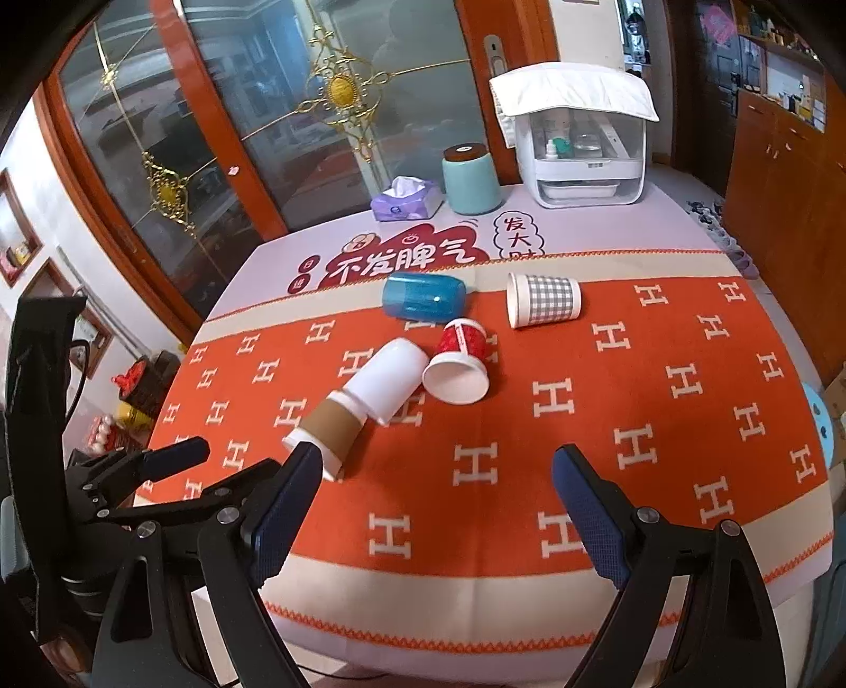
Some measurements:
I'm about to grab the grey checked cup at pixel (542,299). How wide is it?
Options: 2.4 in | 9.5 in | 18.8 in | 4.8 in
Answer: 2.4 in
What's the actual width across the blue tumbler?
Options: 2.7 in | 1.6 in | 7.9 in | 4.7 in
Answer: 2.7 in
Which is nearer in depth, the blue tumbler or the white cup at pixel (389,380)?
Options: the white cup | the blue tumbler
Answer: the white cup
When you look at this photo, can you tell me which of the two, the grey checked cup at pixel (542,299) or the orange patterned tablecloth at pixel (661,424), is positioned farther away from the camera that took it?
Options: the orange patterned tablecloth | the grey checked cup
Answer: the grey checked cup
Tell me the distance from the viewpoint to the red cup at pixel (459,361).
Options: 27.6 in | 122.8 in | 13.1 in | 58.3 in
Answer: 13.1 in
